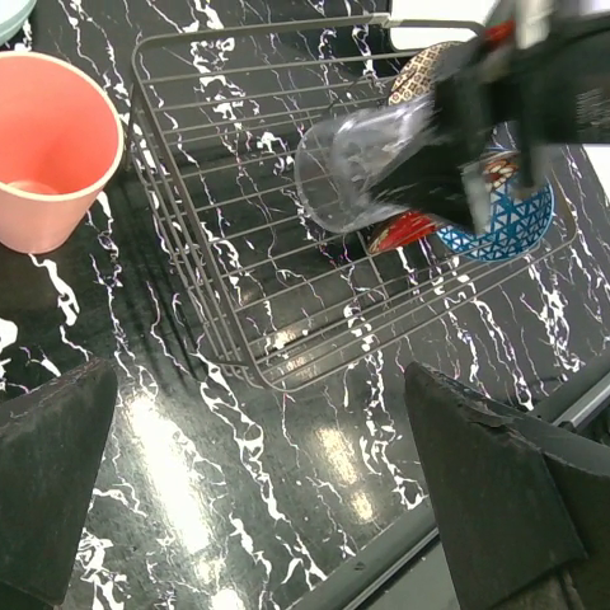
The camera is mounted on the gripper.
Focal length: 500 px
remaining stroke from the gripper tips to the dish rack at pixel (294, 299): 22.7 centimetres
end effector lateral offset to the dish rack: 2.4 centimetres right
